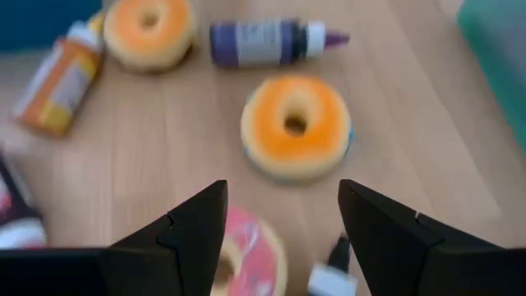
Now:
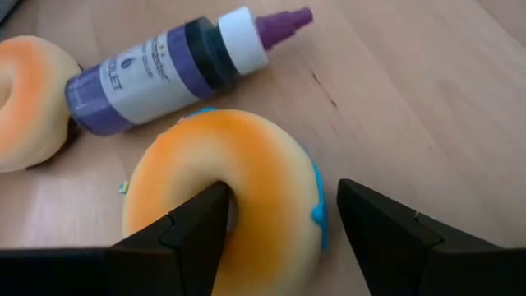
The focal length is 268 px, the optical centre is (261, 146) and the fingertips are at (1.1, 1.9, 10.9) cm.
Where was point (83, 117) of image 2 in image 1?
[216, 49]
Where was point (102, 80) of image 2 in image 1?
[233, 34]
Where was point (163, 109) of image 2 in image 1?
[258, 62]
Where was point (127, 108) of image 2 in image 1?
[244, 54]
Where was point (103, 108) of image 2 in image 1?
[229, 48]
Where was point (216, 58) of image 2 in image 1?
[302, 43]
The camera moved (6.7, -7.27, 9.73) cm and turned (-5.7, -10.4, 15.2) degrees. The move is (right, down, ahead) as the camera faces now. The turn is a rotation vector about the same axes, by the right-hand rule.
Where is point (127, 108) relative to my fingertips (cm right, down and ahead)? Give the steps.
Match in image 1: (244, 54)
Lens distortion: small
Corrected for the turn = (244, 54) rotated by (5.7, 10.4, -15.2) degrees = (264, 25)
Parallax in x = 264 - 127 = 137 px
Pixels from centre = 264 - 261 = 3 px
Depth = (focal length · move right - pixels from centre · move ahead) / parallax = (268 · 6.7 - 3 · 9.73) / 137 = (1795.6 - 29.19) / 137 = 1766.41 / 137 = 12.9 cm
Right of the camera = (x - centre x) · depth / focal length = (127 - 261) · 12.9 / 268 = -6.5 cm
Down from the camera = (y - centre y) · depth / focal length = (108 - 146) · 12.9 / 268 = -1.8 cm
Offset = (right, down, depth) - fingertips = (-6.5, -1.8, 12.9) - (1.1, 1.9, 10.9) = (-7.6, -3.7, 2.0) cm
Between the fingers? no
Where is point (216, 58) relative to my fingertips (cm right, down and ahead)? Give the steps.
Match in image 1: (302, 43)
Lens distortion: small
Corrected for the turn = (302, 43) rotated by (5.7, 10.4, -15.2) degrees = (321, -8)
Parallax in x = 321 - 216 = 105 px
Pixels from centre = 321 - 261 = 60 px
Depth = (focal length · move right - pixels from centre · move ahead) / parallax = (268 · 6.7 - 60 · 9.73) / 105 = (1795.6 - 583.8) / 105 = 1211.8 / 105 = 11.5 cm
Right of the camera = (x - centre x) · depth / focal length = (216 - 261) · 11.5 / 268 = -1.9 cm
Down from the camera = (y - centre y) · depth / focal length = (58 - 146) · 11.5 / 268 = -3.8 cm
Offset = (right, down, depth) - fingertips = (-1.9, -3.8, 11.5) - (1.1, 1.9, 10.9) = (-3.0, -5.7, 0.6) cm
Between the fingers? no
